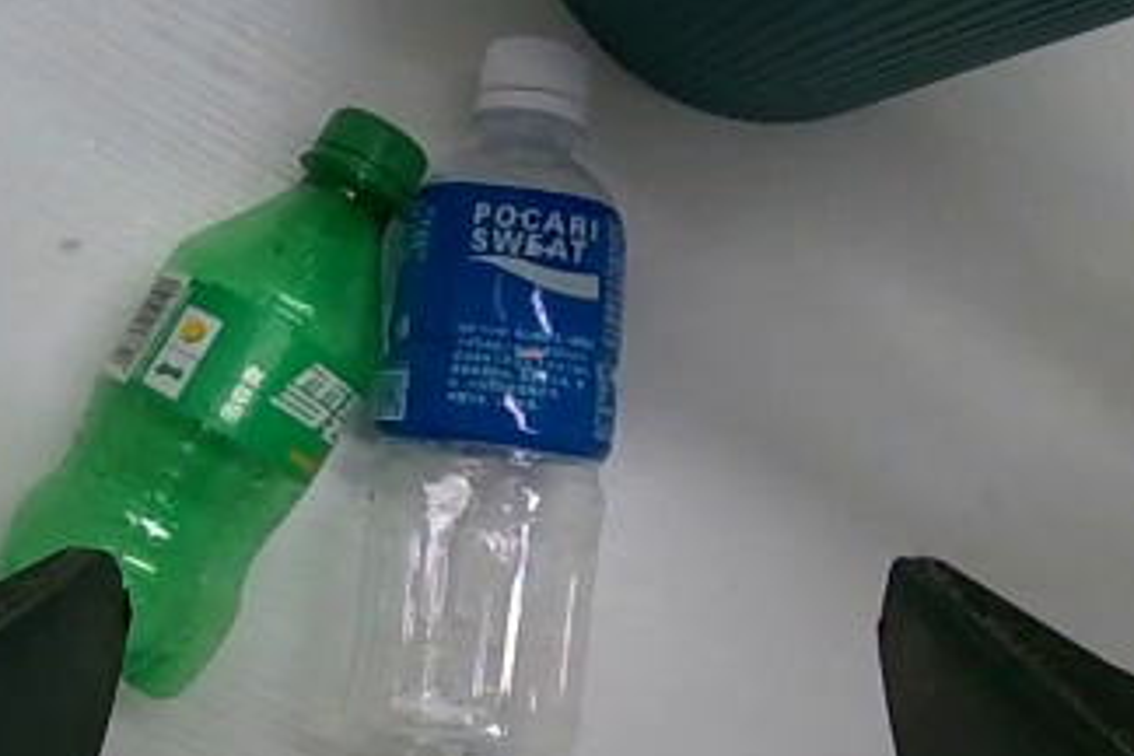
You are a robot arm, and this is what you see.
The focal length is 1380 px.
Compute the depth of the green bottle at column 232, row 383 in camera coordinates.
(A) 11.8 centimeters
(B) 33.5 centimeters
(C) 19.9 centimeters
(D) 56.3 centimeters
B
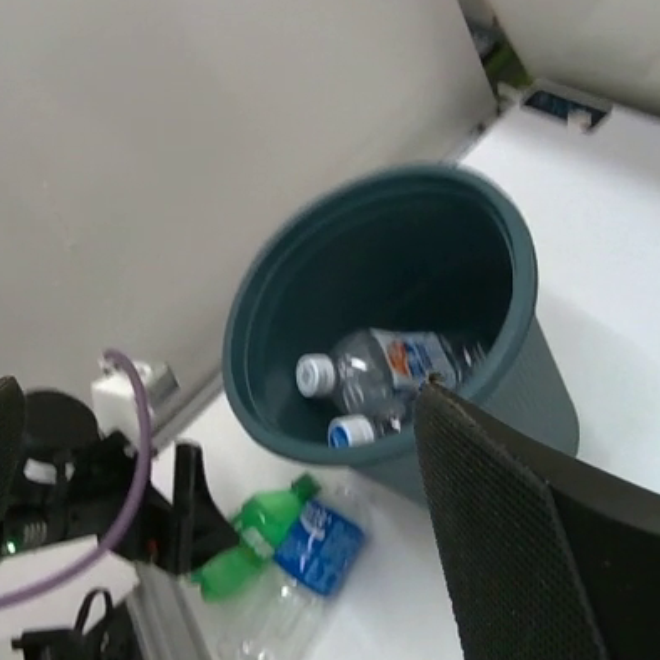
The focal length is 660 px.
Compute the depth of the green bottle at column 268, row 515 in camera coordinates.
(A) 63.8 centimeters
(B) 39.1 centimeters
A
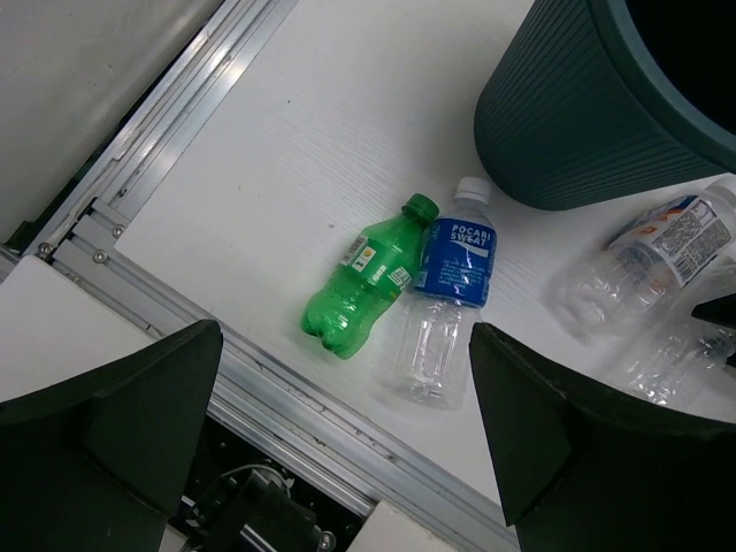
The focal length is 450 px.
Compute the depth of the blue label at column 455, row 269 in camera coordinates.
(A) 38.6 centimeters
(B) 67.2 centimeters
A
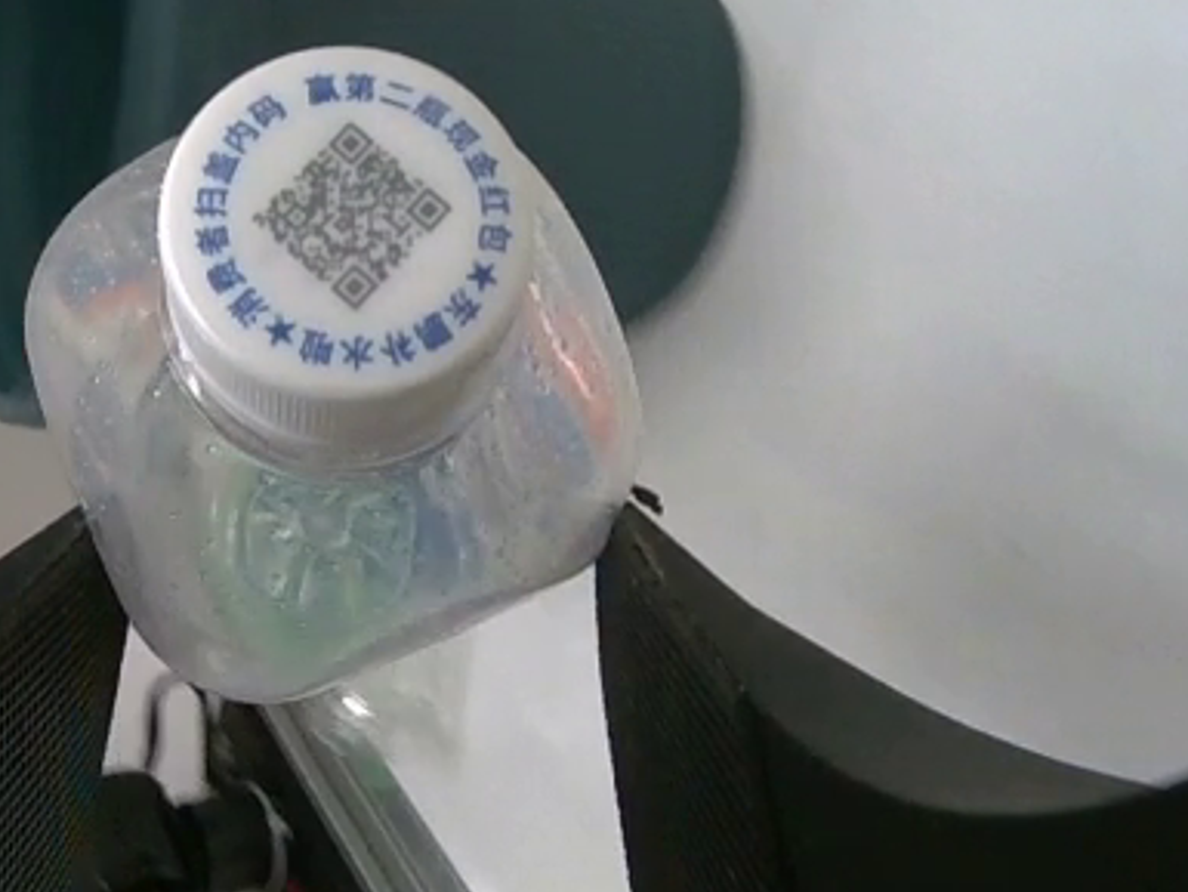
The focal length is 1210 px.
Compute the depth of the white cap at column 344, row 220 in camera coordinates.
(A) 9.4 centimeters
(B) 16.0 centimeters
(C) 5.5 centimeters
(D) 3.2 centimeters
A
